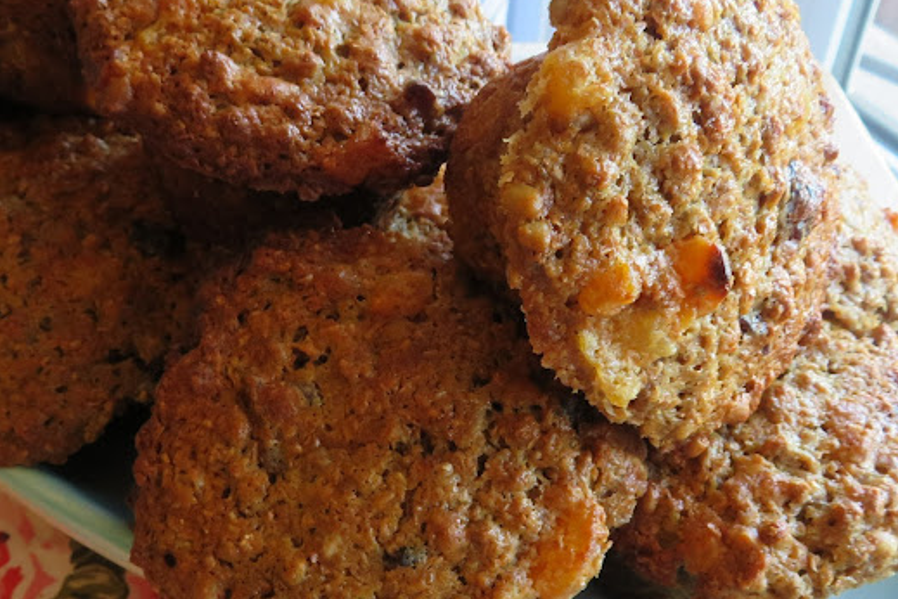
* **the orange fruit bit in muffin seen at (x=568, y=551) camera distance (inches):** 7.6
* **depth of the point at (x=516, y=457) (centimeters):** 19.5
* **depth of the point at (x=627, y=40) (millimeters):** 186
